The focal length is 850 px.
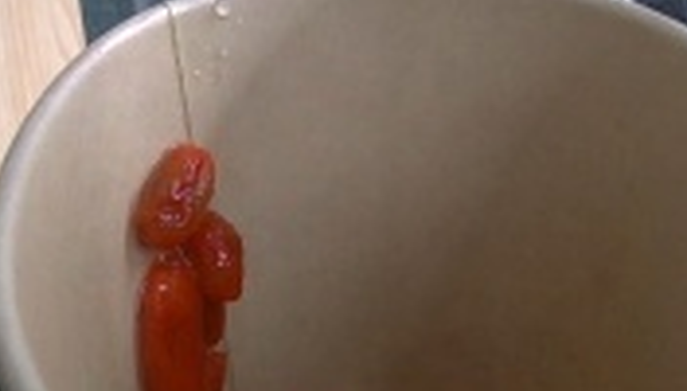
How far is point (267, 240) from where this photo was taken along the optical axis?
119 mm

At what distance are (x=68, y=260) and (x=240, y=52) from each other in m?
0.032

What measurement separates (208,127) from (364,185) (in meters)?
0.027

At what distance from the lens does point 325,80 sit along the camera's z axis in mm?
107

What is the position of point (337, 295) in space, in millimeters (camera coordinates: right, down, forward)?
(-1, 15, 132)

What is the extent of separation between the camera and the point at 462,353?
0.450ft

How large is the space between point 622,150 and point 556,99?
1.0cm

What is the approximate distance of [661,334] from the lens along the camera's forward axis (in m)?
0.095

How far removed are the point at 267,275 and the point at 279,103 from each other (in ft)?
0.091

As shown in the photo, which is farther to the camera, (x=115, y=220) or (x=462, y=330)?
(x=462, y=330)

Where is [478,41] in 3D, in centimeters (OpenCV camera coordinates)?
(1.6, -1.9, 10.4)

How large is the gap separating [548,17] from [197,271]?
0.168 feet

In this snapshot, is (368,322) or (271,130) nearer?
(271,130)

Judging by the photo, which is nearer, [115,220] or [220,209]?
[115,220]

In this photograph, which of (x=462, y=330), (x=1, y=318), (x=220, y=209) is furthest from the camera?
(x=462, y=330)

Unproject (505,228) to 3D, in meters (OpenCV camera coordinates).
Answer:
(0.022, 0.004, 0.119)

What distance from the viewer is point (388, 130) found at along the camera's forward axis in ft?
0.377

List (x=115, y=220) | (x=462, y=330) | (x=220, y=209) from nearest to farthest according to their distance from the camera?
(x=115, y=220), (x=220, y=209), (x=462, y=330)

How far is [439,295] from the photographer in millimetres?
133

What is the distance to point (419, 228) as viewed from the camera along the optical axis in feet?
0.413

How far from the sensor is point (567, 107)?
10.2 centimetres

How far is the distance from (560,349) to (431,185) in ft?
0.093

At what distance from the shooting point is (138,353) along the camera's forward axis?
0.094 meters
